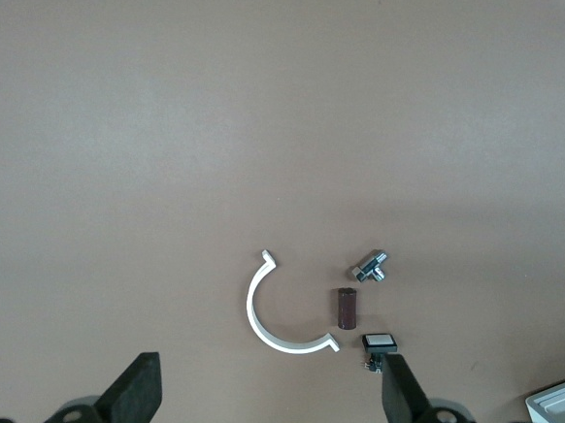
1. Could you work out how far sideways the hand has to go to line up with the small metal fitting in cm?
Right by 13.5 cm.
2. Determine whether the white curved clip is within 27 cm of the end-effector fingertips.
No.
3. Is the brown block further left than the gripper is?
No.
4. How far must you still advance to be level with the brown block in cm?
42.1 cm.
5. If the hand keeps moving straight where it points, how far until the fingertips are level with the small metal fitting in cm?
42.5 cm.
